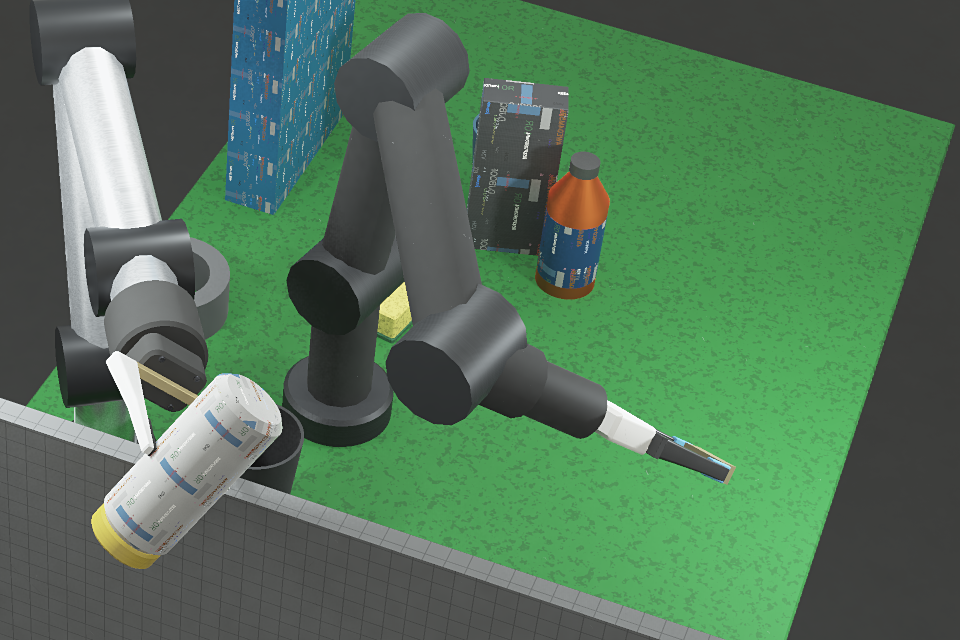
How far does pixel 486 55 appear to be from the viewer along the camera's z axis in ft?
8.79

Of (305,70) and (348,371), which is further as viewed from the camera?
(305,70)

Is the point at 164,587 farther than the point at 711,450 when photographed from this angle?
No

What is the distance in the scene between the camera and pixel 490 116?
7.524ft

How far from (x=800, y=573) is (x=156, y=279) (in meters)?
0.68

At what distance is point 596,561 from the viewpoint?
2088 millimetres

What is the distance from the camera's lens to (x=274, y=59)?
228.6cm

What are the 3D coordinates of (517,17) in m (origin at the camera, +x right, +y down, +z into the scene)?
(0.045, -0.363, 2.747)

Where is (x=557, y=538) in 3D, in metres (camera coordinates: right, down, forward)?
(0.071, 0.201, 2.104)

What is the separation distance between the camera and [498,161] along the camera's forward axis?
2.33 metres

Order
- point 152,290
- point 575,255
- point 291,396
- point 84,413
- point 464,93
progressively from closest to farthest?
point 152,290
point 84,413
point 291,396
point 575,255
point 464,93

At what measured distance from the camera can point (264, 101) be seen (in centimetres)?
232.3

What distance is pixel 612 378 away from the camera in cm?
227.8

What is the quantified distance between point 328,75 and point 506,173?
24.8cm

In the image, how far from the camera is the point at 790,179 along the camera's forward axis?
256.1cm

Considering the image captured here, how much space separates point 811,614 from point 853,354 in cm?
85.6

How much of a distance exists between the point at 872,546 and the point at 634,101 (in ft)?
2.96
